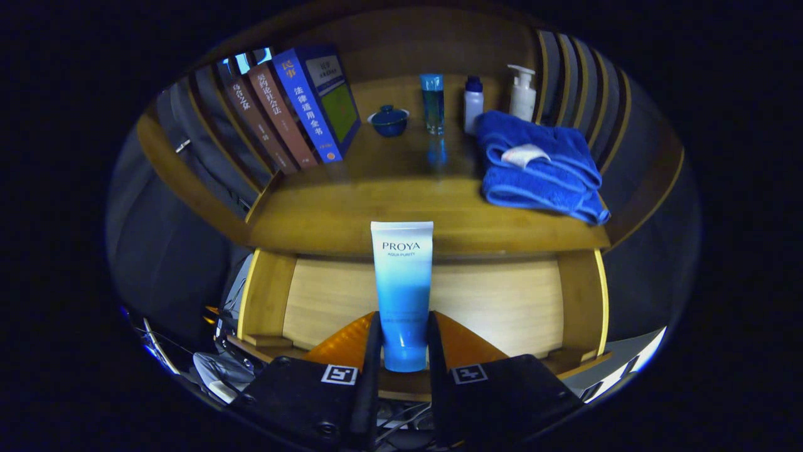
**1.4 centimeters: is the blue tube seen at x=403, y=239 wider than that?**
Yep

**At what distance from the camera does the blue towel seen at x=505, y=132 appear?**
20.0 centimeters

